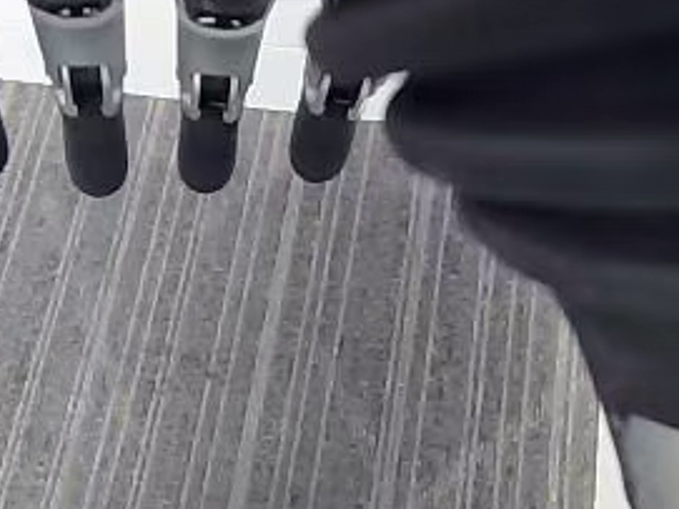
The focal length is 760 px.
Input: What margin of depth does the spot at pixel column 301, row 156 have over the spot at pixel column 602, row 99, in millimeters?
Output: 121
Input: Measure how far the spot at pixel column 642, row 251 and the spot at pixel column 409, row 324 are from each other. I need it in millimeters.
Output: 597
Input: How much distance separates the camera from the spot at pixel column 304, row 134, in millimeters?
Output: 174
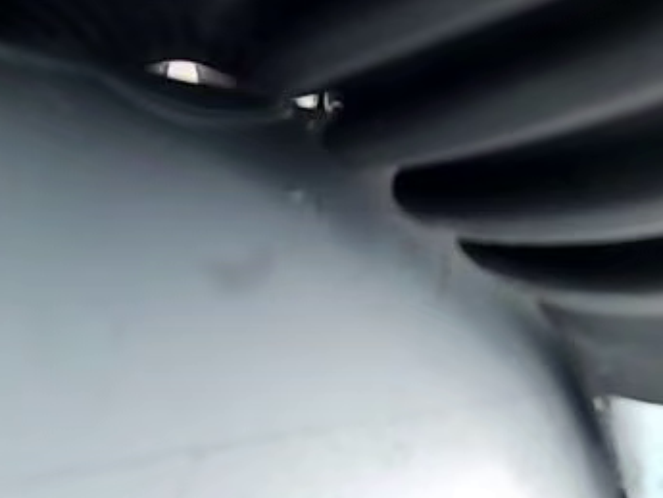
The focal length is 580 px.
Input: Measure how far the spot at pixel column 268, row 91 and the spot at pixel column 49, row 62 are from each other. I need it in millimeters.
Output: 23
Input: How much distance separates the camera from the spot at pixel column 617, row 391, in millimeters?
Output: 81
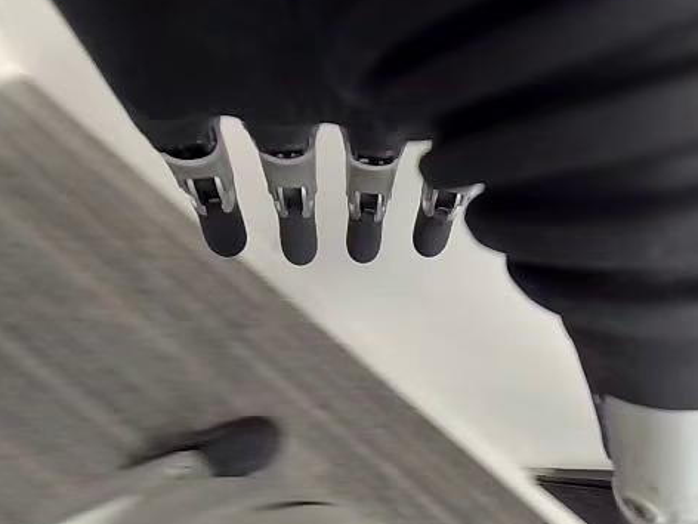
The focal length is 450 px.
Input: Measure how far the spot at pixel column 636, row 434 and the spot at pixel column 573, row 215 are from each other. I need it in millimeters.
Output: 49
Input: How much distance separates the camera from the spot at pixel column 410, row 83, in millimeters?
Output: 69
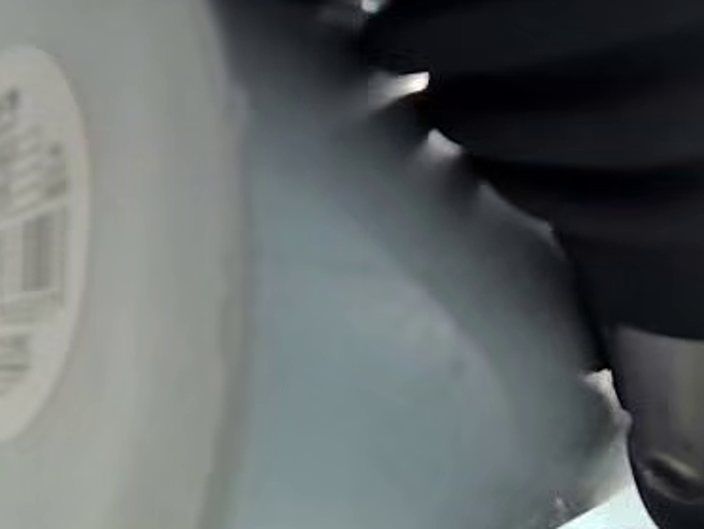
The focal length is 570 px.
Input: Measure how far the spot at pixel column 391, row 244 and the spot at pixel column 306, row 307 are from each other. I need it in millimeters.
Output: 12
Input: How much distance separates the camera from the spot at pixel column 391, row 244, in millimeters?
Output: 61
